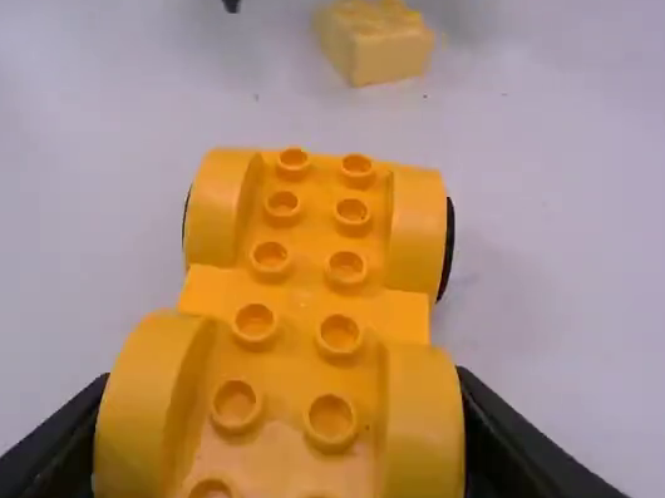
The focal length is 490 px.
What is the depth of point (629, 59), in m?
0.216
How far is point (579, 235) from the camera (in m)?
0.143
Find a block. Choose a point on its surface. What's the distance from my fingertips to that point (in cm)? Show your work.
Where the fingertips would meet: at (286, 398), depth ≈ 9.5 cm
Block: at (375, 44), depth ≈ 18.3 cm
Ahead = object depth - fingertip depth = 18.3 - 9.5 = 8.8 cm
Right of the fingertips ≈ 3.4 cm
Down from the fingertips ≈ -10.0 cm
Total distance = √(ahead² + right² + down²) = √(8.8² + 3.4² + (-10.0)²) = 13.7 cm
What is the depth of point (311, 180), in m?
0.123
